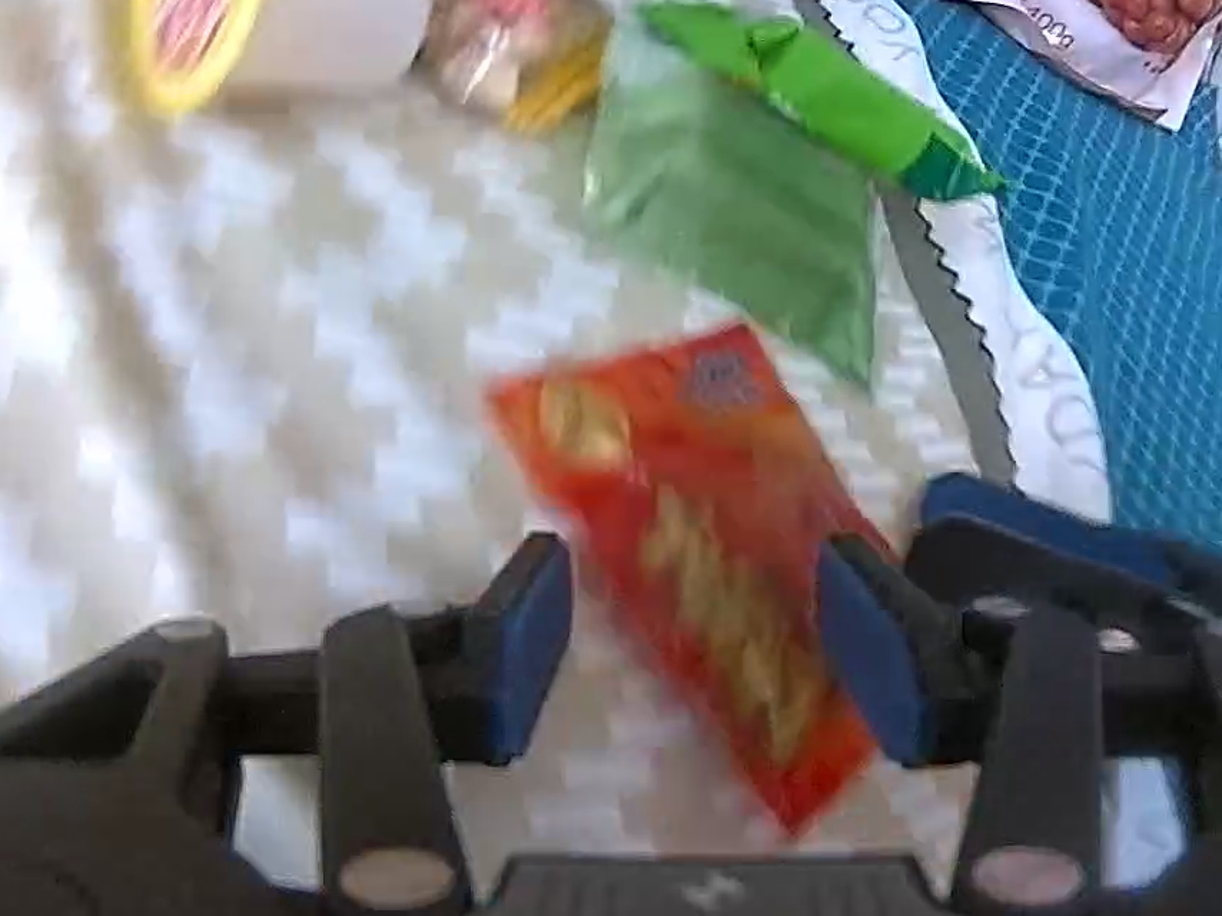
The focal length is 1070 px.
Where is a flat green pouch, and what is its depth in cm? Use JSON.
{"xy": [736, 202], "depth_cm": 22.1}
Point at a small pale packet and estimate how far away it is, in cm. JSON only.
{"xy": [485, 2], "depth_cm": 20.6}
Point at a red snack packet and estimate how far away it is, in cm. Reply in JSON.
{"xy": [707, 581], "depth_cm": 18.0}
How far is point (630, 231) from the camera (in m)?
0.217
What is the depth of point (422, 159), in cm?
19.6
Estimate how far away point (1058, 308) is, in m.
0.319
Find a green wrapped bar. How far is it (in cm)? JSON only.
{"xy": [829, 95], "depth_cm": 23.0}
